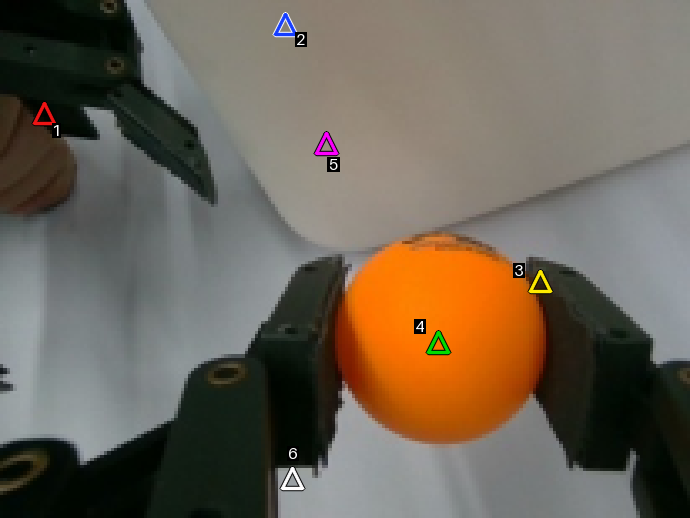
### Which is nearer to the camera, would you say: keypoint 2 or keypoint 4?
Keypoint 4

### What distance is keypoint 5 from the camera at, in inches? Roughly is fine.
5 in

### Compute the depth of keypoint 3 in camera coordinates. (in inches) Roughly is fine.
3 in

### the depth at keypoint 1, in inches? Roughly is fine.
7 in

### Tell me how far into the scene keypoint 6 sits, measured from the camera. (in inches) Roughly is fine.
6 in

